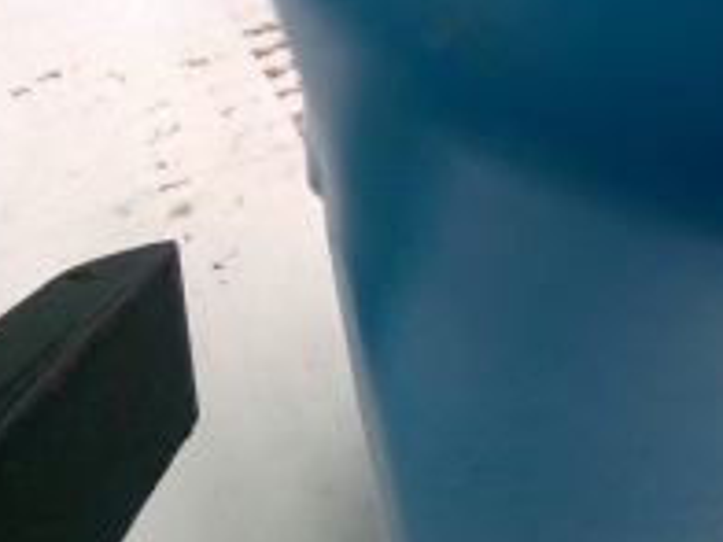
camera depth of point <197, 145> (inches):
10
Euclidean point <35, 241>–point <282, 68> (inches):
4
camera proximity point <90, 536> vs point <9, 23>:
point <90, 536>
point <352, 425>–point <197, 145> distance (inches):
4
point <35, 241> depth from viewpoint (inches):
9
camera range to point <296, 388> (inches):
8
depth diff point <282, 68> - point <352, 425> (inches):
3
